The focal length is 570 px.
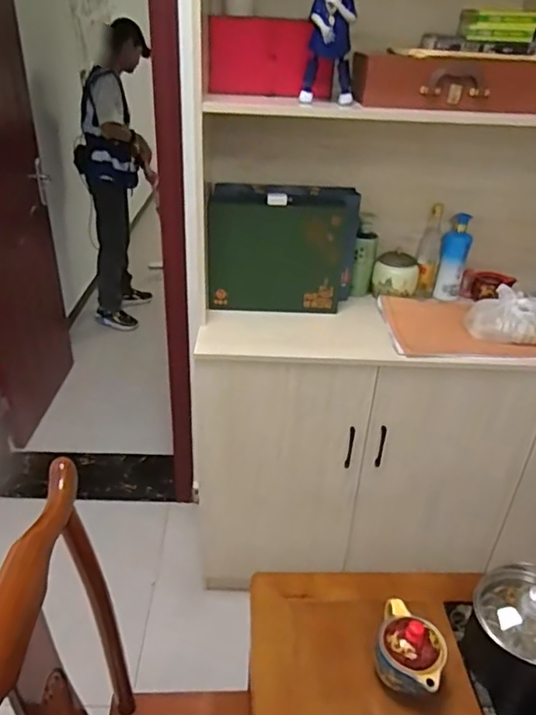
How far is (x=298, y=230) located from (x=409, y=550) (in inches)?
36.98

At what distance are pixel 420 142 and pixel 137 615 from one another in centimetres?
149.4

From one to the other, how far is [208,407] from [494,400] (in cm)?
71.1

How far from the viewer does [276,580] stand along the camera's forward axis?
0.941m

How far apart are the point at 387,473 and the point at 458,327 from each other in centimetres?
41.6

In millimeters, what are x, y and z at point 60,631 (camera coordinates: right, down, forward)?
(-487, 644, 1273)

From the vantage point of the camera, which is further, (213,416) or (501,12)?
(213,416)

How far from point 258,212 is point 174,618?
3.844 ft

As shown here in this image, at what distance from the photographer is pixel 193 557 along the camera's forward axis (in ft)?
5.928

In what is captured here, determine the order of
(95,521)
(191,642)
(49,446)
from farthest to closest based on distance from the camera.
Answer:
(49,446) > (95,521) > (191,642)

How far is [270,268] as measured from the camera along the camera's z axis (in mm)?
1480

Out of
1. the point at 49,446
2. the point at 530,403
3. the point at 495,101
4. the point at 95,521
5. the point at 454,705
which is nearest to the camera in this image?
the point at 454,705

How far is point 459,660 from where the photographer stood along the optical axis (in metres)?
0.828

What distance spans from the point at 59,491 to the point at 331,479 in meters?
0.856

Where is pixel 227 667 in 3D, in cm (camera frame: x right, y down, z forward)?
(-11.1, 84.8, 148.4)

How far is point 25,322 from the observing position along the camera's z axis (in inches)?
85.55

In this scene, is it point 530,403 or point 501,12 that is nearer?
point 501,12

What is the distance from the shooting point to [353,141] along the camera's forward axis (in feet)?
4.679

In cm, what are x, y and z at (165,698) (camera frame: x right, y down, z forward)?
(-19.2, 64.1, 101.3)

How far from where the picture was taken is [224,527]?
60.33 inches

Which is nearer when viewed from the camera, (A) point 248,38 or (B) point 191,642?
(A) point 248,38

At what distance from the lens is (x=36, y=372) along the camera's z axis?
2281 millimetres

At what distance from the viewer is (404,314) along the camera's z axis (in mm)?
1444
